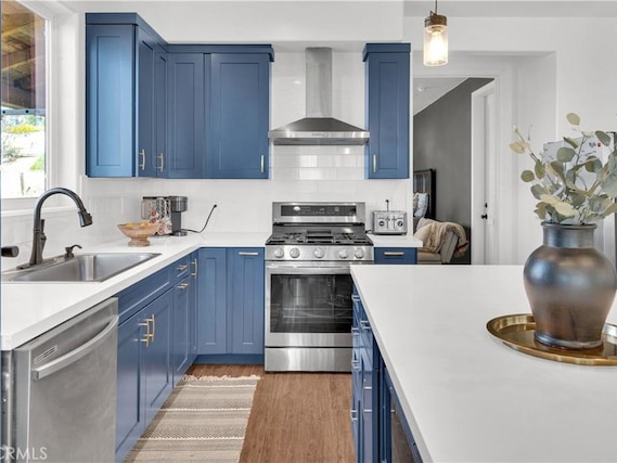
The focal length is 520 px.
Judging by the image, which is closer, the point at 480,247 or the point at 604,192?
the point at 604,192

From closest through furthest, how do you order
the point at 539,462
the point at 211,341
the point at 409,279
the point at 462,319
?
the point at 539,462, the point at 462,319, the point at 409,279, the point at 211,341

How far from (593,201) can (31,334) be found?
1.41 metres

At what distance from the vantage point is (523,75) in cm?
476

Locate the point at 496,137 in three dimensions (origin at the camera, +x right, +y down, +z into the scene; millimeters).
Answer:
(1813, -911, 4969)

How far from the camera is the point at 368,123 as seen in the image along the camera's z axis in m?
3.96

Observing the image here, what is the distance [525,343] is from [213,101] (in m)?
3.31

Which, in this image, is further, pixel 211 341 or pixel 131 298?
pixel 211 341

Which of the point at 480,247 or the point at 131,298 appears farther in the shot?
the point at 480,247

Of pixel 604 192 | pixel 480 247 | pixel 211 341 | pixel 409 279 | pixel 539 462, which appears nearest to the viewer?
pixel 539 462

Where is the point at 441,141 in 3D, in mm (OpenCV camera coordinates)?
(1986, -1340, 7673)

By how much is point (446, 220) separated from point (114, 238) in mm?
5055

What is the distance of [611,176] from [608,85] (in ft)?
13.0

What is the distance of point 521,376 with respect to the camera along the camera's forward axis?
0.93m

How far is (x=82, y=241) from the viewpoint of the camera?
122 inches

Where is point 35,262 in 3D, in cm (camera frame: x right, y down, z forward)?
(-126, 14, 241)

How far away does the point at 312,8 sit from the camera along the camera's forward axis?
3.85 meters

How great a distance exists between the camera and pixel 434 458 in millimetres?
653

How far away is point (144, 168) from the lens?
3.43 meters

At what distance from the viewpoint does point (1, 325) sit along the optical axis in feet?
4.55

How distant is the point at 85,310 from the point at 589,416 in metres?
1.52

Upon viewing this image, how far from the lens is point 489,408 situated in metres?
0.79

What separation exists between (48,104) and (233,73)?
4.59 ft
